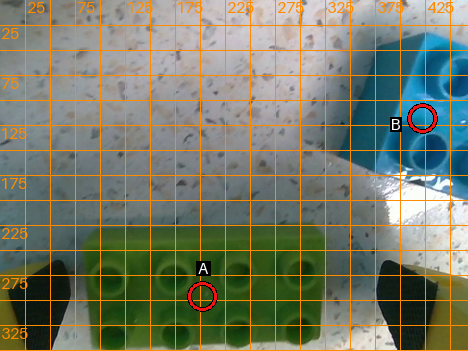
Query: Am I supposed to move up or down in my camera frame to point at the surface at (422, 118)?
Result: Up
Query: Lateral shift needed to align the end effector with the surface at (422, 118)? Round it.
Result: Right 4 centimetres
